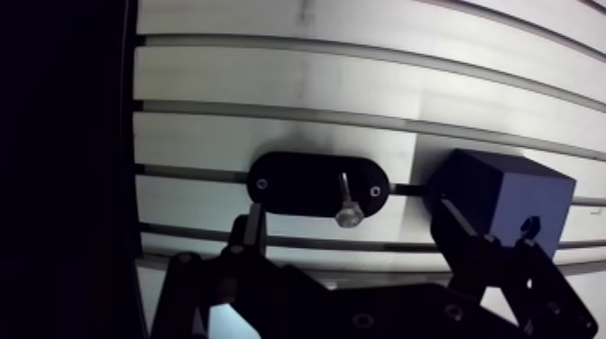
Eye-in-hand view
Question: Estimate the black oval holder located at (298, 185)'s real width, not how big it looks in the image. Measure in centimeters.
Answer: 4.4 cm.

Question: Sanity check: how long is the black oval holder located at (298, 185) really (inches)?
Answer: 4.1 in.

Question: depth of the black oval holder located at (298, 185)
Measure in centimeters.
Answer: 23.8 cm.

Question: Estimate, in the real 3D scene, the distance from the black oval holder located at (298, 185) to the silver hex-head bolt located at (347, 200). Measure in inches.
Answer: 1.5 in.

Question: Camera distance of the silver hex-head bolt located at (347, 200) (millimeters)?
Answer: 217 mm.

